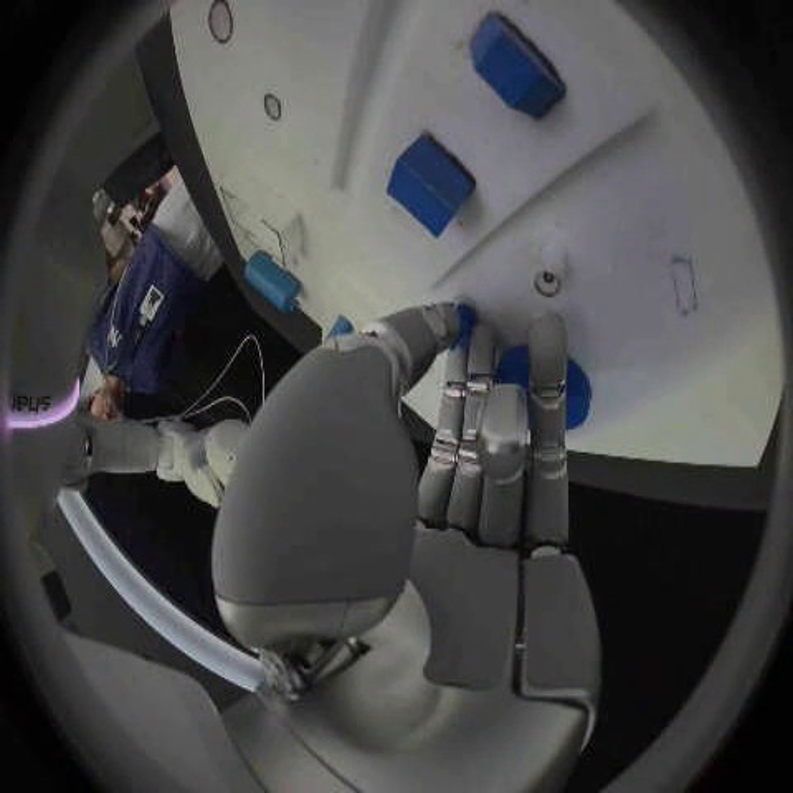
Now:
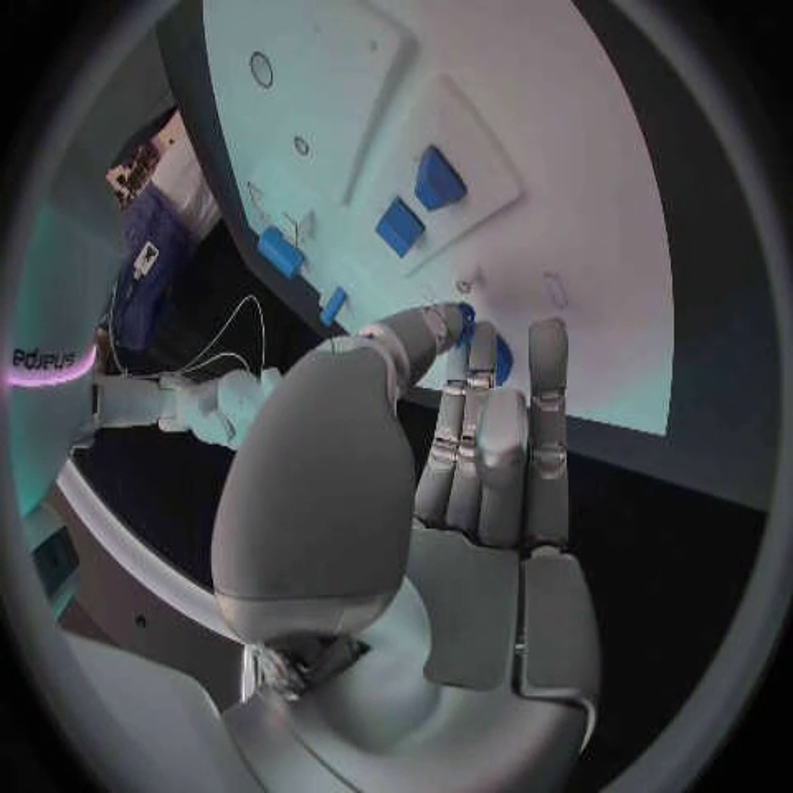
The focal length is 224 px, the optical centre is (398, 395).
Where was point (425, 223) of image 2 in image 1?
[475, 175]
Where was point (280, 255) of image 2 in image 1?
[269, 282]
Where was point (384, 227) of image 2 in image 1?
[402, 178]
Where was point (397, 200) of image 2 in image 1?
[424, 136]
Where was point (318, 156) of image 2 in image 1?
[292, 115]
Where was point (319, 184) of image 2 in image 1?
[302, 161]
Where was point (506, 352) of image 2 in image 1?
[586, 387]
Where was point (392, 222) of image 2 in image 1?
[417, 166]
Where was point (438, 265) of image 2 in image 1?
[489, 258]
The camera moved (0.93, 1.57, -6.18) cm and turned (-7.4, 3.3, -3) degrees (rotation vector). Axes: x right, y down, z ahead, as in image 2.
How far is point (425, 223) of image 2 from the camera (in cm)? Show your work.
Same point in image 1: (475, 175)
Lens distortion: too large to triangulate
Depth ~ 11.1 cm
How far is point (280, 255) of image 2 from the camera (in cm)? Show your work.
Same point in image 1: (269, 282)
Lens distortion: too large to triangulate
Depth ~ 24.1 cm
